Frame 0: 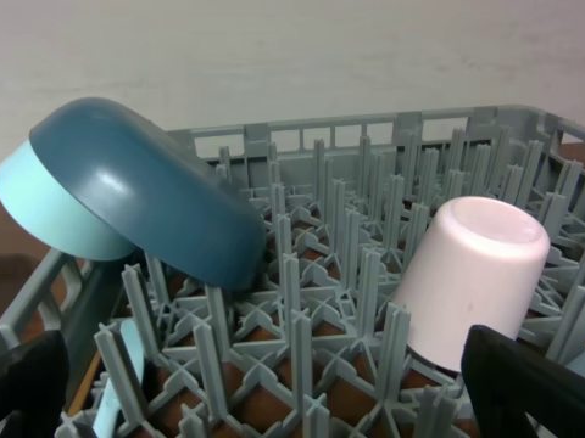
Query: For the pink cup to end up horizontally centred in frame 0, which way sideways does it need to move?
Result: Left
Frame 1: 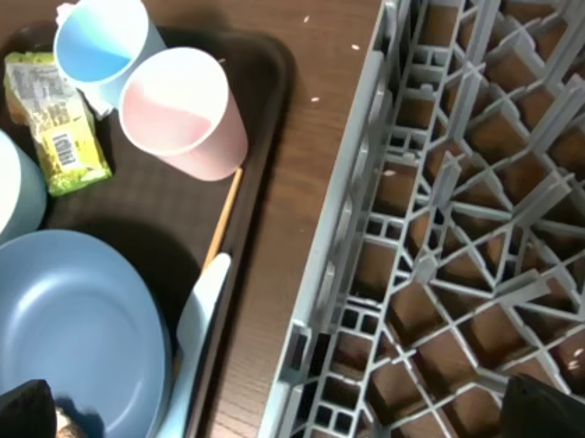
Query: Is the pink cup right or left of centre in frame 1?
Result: Left
